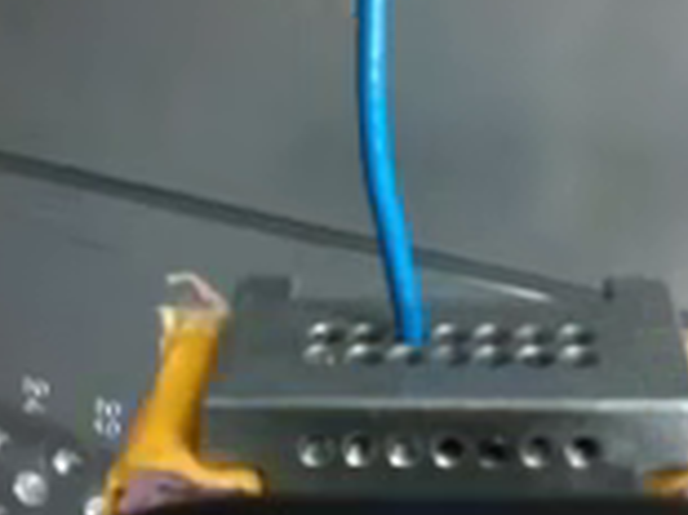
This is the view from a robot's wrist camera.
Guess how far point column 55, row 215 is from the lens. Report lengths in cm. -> 30.5cm
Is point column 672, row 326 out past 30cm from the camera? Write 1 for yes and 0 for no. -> 0
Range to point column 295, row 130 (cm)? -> 27.4cm
